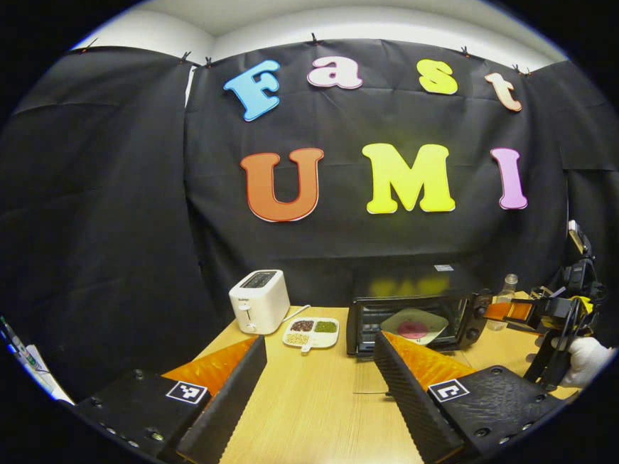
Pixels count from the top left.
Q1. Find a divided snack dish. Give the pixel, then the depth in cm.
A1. (310, 331), 58.2 cm

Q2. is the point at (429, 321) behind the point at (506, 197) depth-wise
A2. no

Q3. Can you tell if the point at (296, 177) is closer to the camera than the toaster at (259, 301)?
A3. no

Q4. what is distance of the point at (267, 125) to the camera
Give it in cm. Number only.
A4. 80.1

